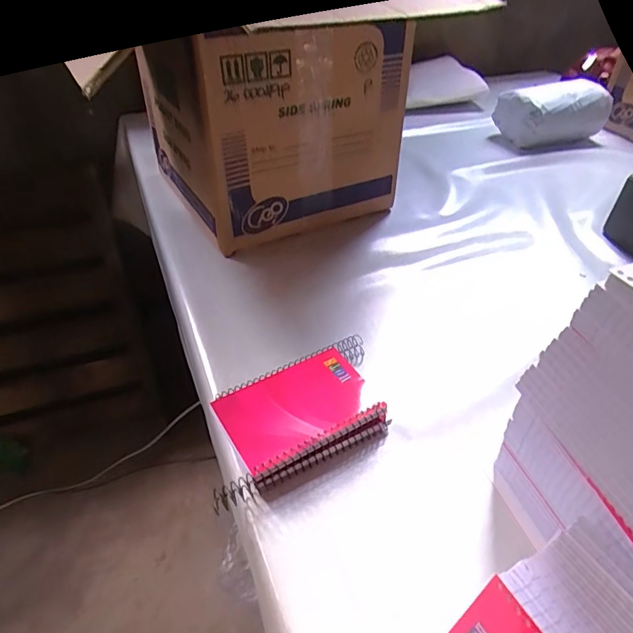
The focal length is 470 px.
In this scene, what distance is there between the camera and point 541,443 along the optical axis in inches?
12.36

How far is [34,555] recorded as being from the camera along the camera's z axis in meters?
1.042

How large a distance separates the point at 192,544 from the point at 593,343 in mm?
1047

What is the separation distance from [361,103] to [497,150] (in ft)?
1.531

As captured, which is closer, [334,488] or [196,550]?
[334,488]

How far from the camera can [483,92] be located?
1.073 m

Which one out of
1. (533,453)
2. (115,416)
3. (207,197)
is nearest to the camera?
(533,453)

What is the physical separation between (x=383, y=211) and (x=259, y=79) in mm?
271

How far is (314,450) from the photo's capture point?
373 millimetres

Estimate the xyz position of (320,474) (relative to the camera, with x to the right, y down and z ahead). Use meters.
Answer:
(0.004, 0.128, 0.377)

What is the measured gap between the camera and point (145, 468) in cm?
121.3

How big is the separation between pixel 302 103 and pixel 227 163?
117mm

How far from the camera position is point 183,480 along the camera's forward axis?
46.93 inches

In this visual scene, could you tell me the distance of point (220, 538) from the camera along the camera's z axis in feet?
3.506

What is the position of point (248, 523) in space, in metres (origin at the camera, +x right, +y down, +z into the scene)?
(-0.051, 0.157, 0.352)

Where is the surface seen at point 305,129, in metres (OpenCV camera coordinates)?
(-0.013, -0.227, 0.567)

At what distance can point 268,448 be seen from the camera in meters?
0.368

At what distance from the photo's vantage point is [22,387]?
47.66 inches

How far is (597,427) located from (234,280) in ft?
1.448

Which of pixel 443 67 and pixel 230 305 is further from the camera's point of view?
pixel 443 67

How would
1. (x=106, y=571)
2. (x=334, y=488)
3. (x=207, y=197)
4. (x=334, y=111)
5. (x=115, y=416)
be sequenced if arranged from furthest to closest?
(x=115, y=416) > (x=106, y=571) > (x=207, y=197) > (x=334, y=111) > (x=334, y=488)

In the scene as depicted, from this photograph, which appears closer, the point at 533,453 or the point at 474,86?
the point at 533,453

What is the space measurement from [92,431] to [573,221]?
1265 mm
